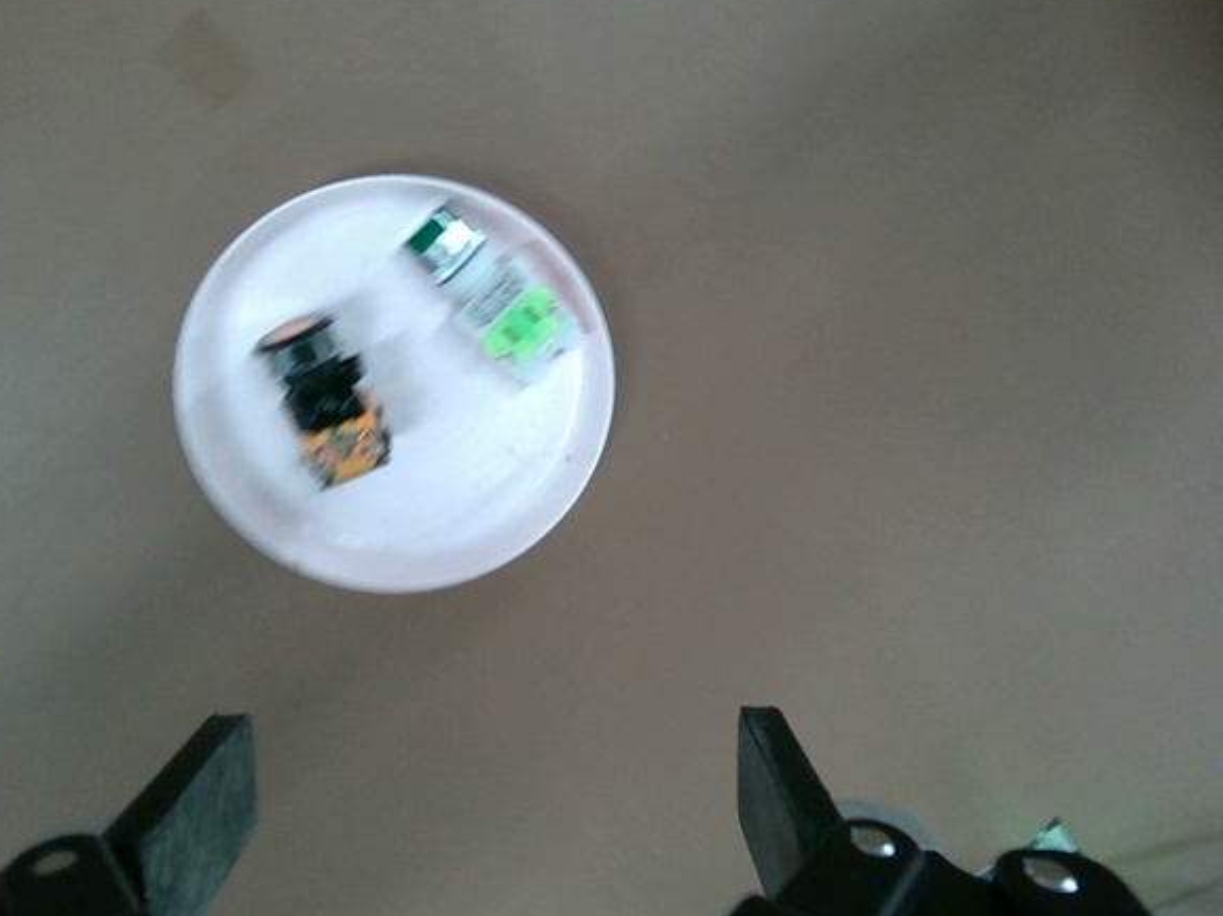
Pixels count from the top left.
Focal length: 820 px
1. If the camera swivels sideways, in which direction, left or right, does the switch get centred before it is lost?
Left.
2. To set a cup down as far from the switch as possible, which side of the image should it go on, left or right?
Right.
